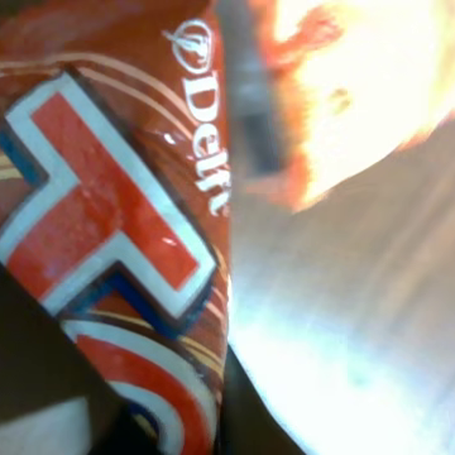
Aligning the TCP with the chip bag at 52,115 requires a shift to the left.
The up/down move of the end effector in its own frame that lines it up with the chip bag at 52,115 is 6.0 centimeters up.
